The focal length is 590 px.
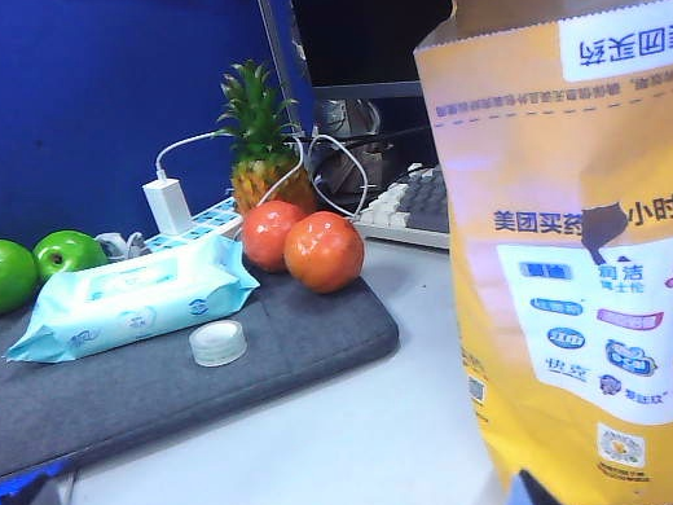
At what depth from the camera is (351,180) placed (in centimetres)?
76.5

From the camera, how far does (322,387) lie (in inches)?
19.03

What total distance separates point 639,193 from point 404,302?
38.6cm

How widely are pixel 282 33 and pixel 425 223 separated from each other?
1.495 ft

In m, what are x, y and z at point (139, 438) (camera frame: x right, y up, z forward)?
(-0.152, -0.143, 0.456)

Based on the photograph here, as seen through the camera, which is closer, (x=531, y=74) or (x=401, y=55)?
(x=531, y=74)

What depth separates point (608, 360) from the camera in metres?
0.236

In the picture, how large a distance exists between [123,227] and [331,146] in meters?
0.304

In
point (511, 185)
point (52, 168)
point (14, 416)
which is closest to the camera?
point (511, 185)

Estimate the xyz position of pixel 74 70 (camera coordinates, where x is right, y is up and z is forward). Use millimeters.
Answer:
(-321, 223, 726)

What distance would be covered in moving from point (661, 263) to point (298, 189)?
543 mm

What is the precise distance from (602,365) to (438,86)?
0.132 m

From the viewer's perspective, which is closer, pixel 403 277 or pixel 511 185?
pixel 511 185

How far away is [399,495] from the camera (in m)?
0.372

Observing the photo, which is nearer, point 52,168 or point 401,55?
point 401,55

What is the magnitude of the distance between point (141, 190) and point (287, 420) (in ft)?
1.568

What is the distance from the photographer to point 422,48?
0.651 feet

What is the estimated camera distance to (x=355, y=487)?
38.5 centimetres

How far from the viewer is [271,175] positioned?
2.308 feet

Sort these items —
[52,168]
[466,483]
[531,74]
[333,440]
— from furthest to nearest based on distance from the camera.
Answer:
[52,168] > [333,440] > [466,483] > [531,74]

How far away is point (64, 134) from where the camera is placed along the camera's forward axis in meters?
0.729

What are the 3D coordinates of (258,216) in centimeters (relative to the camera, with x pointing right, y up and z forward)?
(-8.3, 3.8, 62.7)

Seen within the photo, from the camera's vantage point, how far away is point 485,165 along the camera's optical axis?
212 mm
